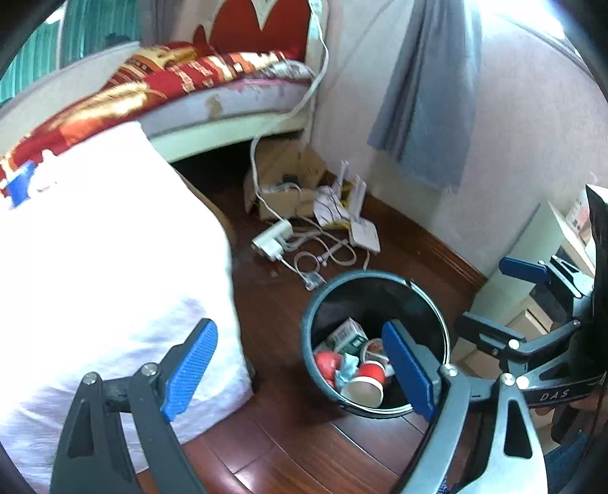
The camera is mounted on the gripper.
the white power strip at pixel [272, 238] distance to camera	69 cm
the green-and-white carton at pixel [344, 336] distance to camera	44 cm
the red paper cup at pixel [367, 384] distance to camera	31 cm
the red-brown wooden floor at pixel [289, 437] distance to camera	38 cm
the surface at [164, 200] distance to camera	15 cm
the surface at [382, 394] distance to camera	30 cm
